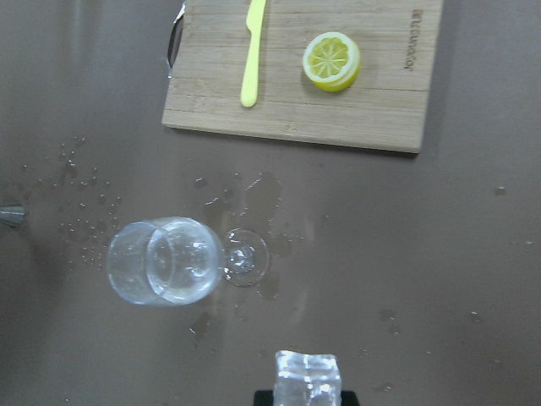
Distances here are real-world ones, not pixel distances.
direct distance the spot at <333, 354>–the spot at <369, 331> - 48 mm.
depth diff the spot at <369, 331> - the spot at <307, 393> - 276 mm.
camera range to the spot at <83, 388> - 541 mm.
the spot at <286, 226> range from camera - 468 mm.
